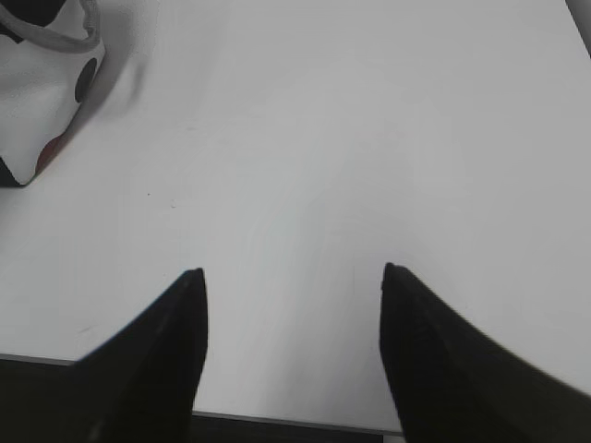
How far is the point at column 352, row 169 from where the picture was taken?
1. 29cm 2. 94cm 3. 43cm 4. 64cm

3

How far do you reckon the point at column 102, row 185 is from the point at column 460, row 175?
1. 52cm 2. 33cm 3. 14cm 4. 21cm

2

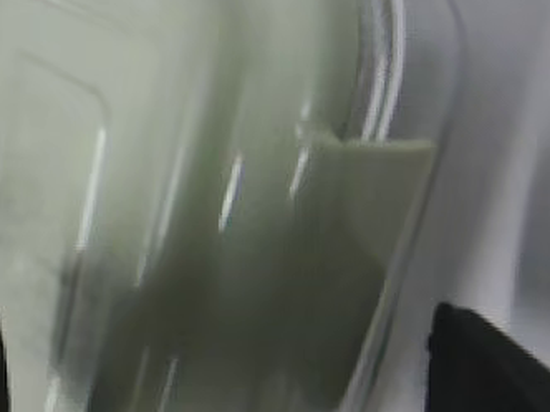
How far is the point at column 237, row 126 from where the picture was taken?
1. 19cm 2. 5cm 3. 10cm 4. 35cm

3

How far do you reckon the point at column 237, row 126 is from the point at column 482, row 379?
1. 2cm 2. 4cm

2

